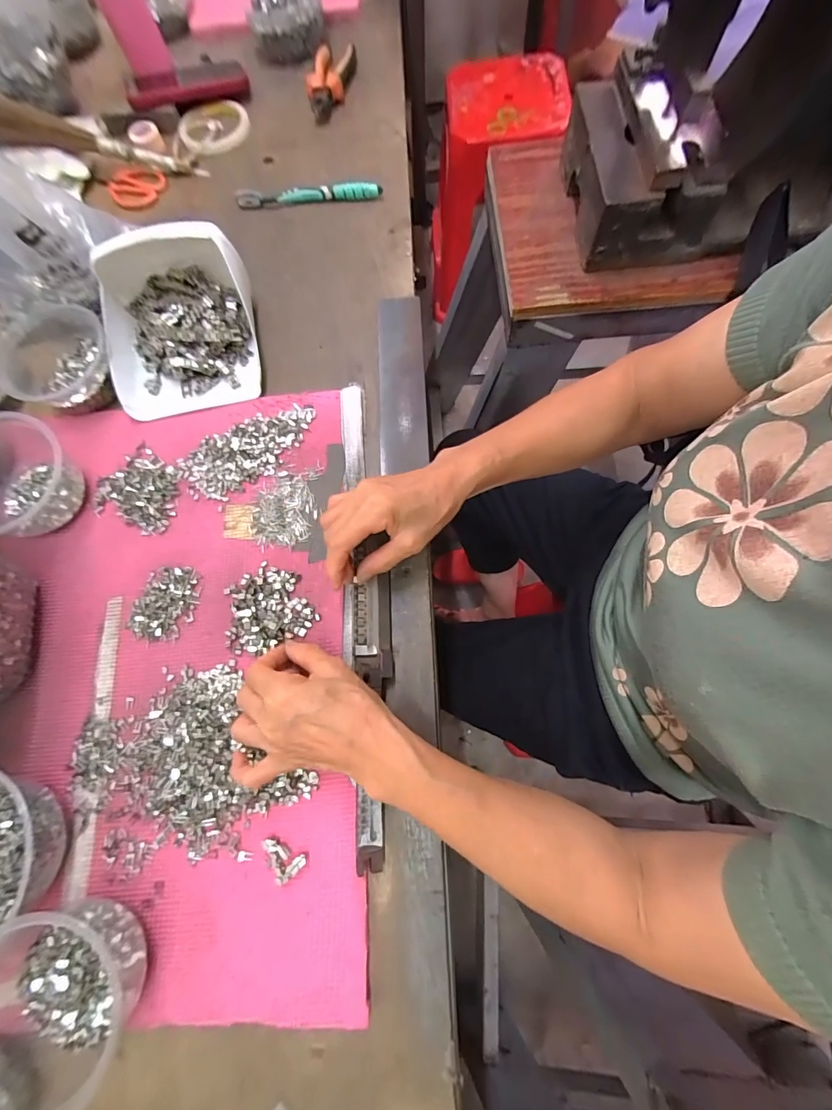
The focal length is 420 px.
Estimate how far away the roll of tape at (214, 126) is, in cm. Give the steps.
Edges: (177, 128), (250, 128)
Actual size ≈ 10.4 cm
Apparent size = 250 − 177 = 73 px
Depth = focal length × actual size / apparent size = 420 × 10.4 / 73 = 59.8 cm
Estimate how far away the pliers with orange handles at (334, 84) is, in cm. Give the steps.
Edges: (349, 44), (318, 125)
Actual size ≈ 12.4 cm
Apparent size = √((349 − 318)² + (125 − 44)²) = 87 px
Depth = focal length × actual size / apparent size = 420 × 12.4 / 87 = 59.9 cm
